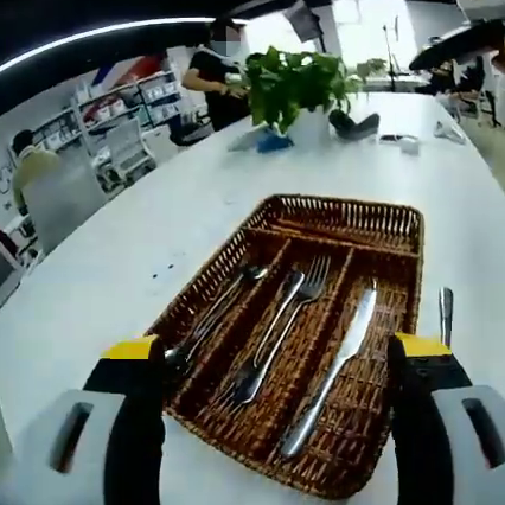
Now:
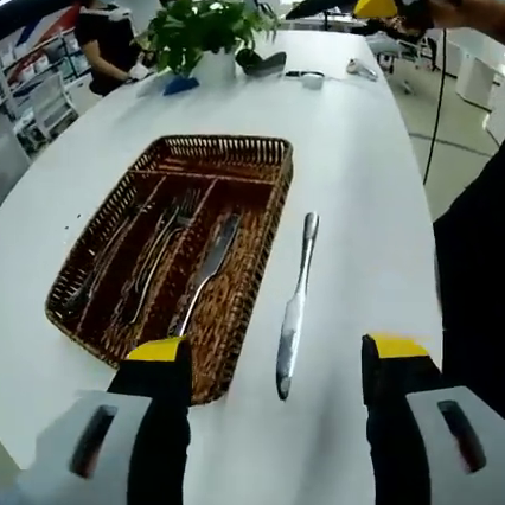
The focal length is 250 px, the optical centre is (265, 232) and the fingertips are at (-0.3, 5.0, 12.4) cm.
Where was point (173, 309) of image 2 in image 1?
[303, 392]
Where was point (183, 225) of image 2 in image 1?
[310, 297]
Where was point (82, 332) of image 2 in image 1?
[180, 405]
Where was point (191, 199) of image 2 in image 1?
[320, 268]
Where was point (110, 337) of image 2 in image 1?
[214, 413]
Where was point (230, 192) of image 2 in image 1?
[365, 263]
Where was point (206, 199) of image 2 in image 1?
[346, 270]
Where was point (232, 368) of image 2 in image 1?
[371, 456]
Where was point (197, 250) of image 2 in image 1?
[333, 327]
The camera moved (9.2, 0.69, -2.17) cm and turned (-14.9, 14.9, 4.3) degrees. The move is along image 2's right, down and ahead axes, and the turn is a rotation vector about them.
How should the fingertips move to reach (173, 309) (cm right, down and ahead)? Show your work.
Match in image 1: (303, 392)
Lens distortion: too large to triangulate
Estimated depth ≈ 25.7 cm
Right of the camera ≈ -10.3 cm
Down from the camera ≈ 8.7 cm
From the fingertips = (right, down, depth) - fingertips = (-10.3, 8.7, 25.7) - (-0.3, 5.0, 12.4) = (-10.0, 3.7, 13.3) cm
Between the fingers? no
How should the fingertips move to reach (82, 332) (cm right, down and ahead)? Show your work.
Match in image 1: (180, 405)
Lens distortion: too large to triangulate
Estimated depth ≈ 20.9 cm
Right of the camera ≈ -20.8 cm
Down from the camera ≈ 11.4 cm
From the fingertips = (right, down, depth) - fingertips = (-20.8, 11.4, 20.9) - (-0.3, 5.0, 12.4) = (-20.5, 6.4, 8.5) cm
Between the fingers? no
